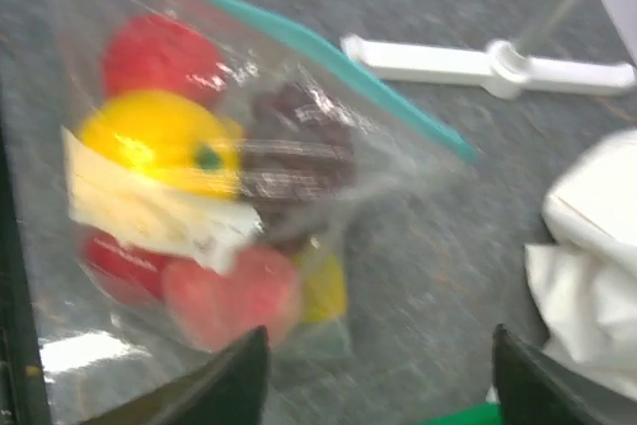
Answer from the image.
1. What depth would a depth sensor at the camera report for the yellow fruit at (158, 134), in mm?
About 234 millimetres.
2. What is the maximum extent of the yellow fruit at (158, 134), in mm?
About 73 millimetres.
